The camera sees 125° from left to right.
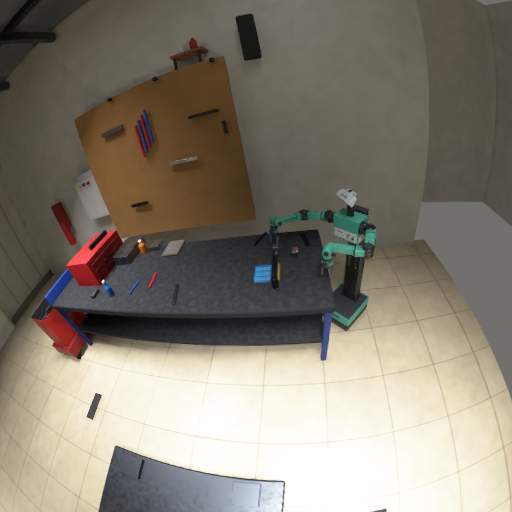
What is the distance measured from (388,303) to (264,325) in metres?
1.586

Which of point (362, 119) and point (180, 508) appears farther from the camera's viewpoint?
point (362, 119)

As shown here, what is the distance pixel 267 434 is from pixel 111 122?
3.941 m

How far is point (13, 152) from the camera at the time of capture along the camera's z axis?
8.643 ft

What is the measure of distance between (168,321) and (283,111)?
9.126 ft

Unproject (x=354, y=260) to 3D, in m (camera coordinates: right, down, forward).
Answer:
(0.956, 0.044, 2.150)

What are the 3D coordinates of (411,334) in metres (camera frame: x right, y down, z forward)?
(1.741, 0.879, 2.134)

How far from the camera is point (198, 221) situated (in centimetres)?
319.2

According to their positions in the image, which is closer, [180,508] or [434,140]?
[180,508]

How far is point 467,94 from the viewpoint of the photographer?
8.655 ft

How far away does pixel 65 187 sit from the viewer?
315.7cm

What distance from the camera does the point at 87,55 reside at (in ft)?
5.976

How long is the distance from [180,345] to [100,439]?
1.574m

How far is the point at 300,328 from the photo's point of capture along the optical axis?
2.149 m

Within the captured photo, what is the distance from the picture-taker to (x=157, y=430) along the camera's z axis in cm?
175.3

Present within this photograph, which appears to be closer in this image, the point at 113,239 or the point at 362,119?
the point at 362,119

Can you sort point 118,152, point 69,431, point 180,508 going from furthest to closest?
point 118,152
point 69,431
point 180,508

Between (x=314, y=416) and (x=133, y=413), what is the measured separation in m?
1.877

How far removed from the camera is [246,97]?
91.58 inches

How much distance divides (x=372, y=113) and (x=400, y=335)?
2626 millimetres

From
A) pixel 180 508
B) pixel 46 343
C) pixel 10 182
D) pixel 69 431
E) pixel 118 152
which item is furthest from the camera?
pixel 10 182

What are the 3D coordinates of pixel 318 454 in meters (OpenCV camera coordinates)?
(0.524, 1.664, 1.429)

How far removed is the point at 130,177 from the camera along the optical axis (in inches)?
111.21
